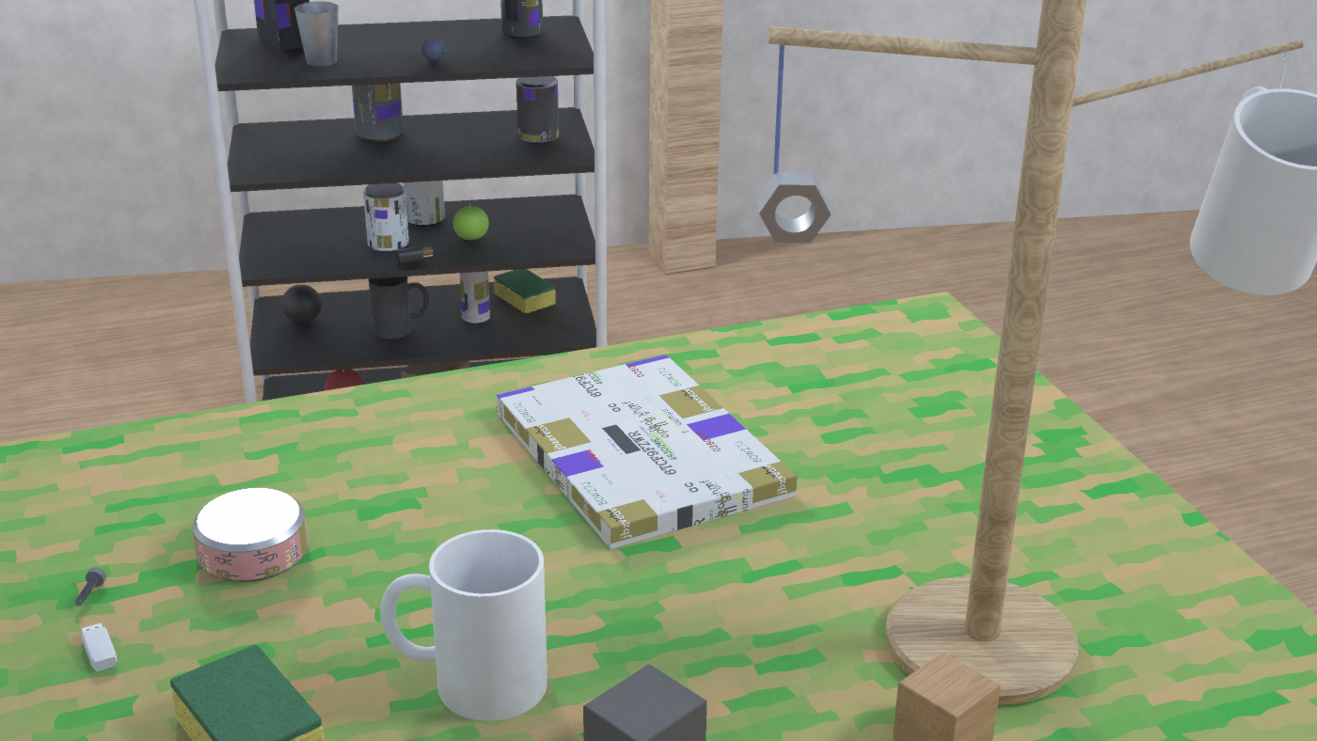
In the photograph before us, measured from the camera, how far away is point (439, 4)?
11.638 ft

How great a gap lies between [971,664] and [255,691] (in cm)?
49.1

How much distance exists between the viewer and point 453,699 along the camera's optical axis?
3.712 feet

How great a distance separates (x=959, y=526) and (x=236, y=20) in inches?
101.56

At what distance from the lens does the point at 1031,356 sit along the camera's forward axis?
1077 mm

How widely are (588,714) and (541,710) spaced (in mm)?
79

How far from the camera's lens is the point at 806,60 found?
12.293 feet

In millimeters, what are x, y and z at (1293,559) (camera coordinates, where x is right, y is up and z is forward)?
(1076, -321, 2810)

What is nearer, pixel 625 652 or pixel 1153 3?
pixel 625 652

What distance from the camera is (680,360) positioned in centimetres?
157.9

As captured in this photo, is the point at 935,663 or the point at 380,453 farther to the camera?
the point at 380,453

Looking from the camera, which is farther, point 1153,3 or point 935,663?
point 1153,3

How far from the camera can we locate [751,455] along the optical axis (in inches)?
54.79

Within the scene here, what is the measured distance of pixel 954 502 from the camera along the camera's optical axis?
137.0 cm

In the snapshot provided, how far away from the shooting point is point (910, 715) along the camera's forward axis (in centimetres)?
109.9

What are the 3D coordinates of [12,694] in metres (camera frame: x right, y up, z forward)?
(-0.447, -0.224, 1.149)

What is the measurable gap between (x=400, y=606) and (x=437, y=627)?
134mm
